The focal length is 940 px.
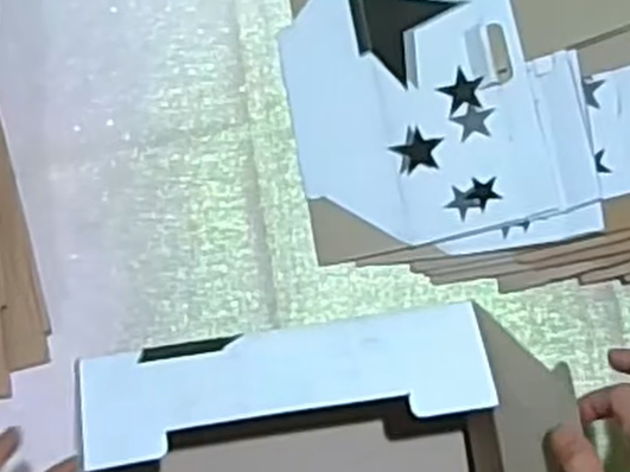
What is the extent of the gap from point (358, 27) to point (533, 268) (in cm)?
24.2

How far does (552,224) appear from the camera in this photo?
2.291 feet

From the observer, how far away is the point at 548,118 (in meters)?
0.709

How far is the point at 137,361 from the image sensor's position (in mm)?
608

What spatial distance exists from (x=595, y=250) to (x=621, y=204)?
4.0cm

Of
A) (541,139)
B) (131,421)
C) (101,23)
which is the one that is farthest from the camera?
(101,23)

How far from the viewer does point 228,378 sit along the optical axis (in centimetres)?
60.6

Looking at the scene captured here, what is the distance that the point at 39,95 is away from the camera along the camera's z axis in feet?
2.538

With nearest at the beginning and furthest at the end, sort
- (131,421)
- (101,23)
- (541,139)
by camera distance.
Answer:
(131,421) → (541,139) → (101,23)

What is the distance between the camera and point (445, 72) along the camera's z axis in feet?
2.429

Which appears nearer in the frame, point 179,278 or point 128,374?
point 128,374

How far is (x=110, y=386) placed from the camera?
597 millimetres

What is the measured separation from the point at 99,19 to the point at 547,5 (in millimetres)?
369

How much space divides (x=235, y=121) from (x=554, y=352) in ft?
1.034

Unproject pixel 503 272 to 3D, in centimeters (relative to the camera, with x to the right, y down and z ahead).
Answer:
(14.3, 2.8, 71.8)

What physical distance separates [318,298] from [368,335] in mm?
129

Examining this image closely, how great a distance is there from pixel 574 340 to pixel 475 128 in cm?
18.2

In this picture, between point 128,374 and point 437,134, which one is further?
point 437,134

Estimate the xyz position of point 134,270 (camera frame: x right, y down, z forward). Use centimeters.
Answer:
(-14.5, 2.8, 74.5)

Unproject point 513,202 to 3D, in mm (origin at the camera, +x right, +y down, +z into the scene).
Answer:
(148, -25, 708)

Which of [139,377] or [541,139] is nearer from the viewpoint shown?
[139,377]

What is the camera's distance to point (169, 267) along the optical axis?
2.453ft

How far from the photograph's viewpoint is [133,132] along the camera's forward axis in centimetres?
77.0
